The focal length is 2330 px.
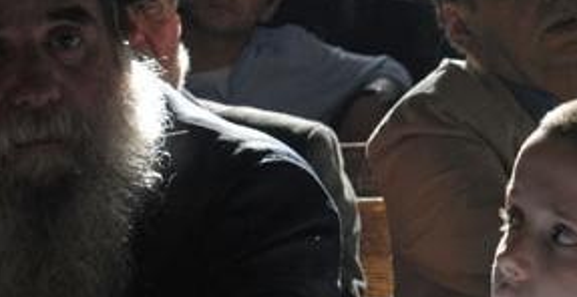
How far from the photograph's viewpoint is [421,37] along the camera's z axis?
923cm

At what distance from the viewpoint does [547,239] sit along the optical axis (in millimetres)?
2636

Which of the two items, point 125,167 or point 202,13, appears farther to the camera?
point 202,13

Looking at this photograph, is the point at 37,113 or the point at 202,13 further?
the point at 202,13

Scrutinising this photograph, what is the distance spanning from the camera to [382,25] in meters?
9.19

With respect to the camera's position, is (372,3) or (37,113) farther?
(372,3)

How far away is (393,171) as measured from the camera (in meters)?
4.86

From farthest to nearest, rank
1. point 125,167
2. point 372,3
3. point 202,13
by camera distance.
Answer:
point 372,3
point 202,13
point 125,167

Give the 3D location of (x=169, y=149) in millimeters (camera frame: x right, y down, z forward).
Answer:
(-172, 1, 3376)

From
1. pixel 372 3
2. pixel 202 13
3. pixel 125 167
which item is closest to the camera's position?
pixel 125 167

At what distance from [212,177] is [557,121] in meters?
0.73

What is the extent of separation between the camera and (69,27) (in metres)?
3.34

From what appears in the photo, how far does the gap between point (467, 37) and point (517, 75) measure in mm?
170

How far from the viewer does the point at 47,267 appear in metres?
3.33

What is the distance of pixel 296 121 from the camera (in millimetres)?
5070

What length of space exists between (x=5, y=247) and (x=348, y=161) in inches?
123

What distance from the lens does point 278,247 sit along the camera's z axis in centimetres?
316

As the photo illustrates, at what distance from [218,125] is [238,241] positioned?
0.85ft

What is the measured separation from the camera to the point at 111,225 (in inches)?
129

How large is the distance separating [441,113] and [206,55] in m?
2.07

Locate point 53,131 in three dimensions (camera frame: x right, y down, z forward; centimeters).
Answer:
(-33, -2, 328)

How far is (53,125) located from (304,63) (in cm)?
396

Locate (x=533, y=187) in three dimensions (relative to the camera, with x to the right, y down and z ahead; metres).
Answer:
(0.28, 0.04, 2.65)
